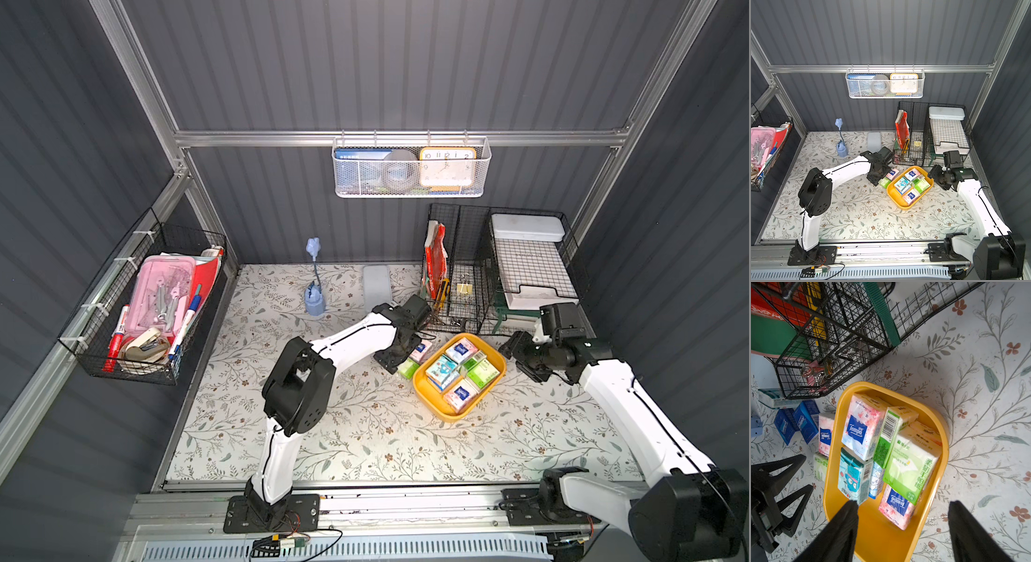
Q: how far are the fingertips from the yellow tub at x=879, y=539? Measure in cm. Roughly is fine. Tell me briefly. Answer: Estimated at 23 centimetres.
